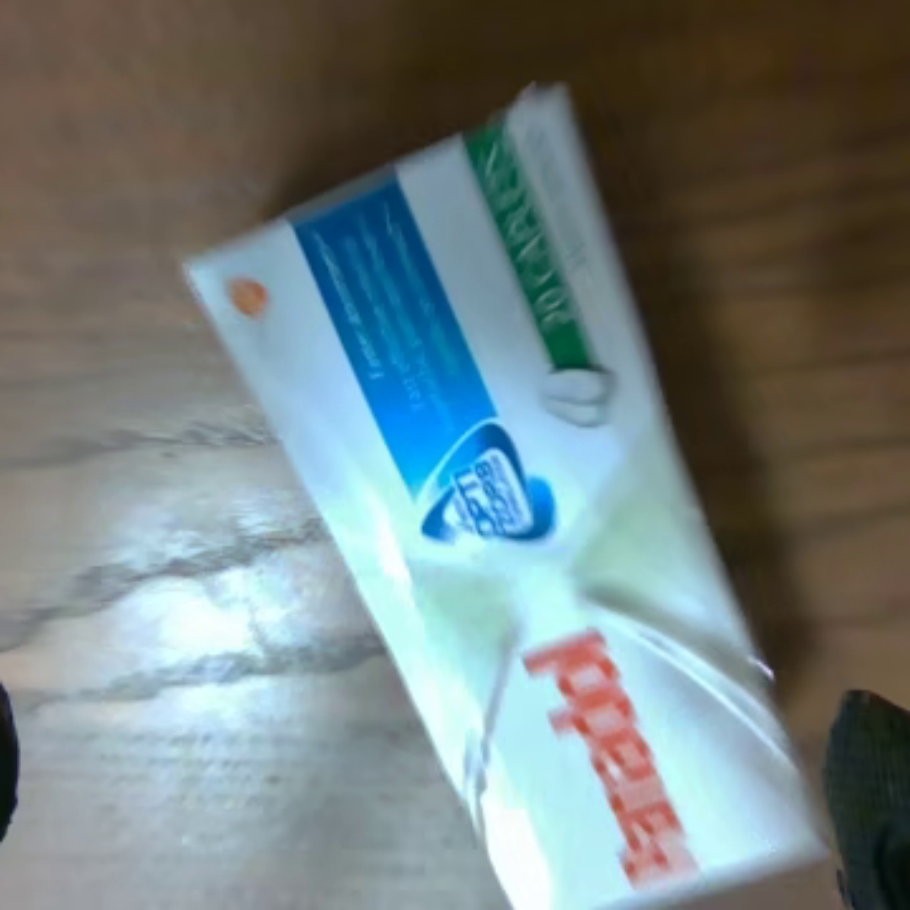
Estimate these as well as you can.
**In the image from the wrist camera, what shift lines the gripper up on the packet @ (420, 304)? I need it in centimeters. Return JSON. Positive means right and down.**
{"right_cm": 0.0, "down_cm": -4.6}

